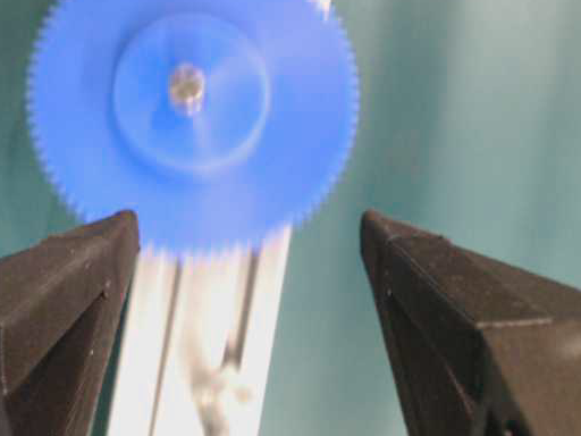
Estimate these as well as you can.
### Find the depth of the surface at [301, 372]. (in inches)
Roughly 12.1 in from the viewpoint.

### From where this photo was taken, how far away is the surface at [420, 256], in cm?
12.7 cm or so.

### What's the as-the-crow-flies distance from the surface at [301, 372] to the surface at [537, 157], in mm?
I get 140 mm.

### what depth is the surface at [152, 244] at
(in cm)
27.4 cm.

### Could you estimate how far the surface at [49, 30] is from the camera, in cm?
The depth is 25.7 cm.

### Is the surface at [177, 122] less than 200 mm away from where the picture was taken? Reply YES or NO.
NO

